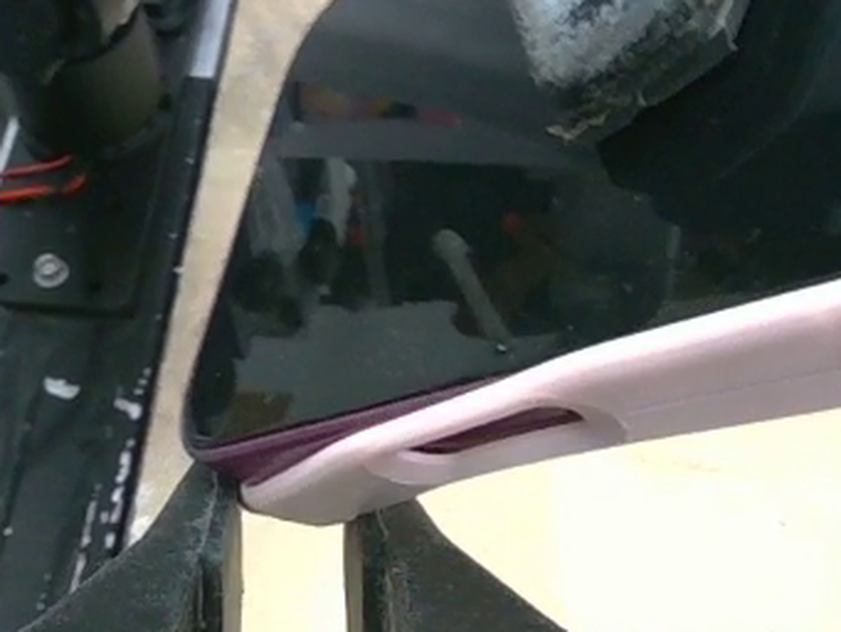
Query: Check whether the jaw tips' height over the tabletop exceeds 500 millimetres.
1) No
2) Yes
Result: 1
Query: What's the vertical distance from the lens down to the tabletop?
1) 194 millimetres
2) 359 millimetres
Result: 2
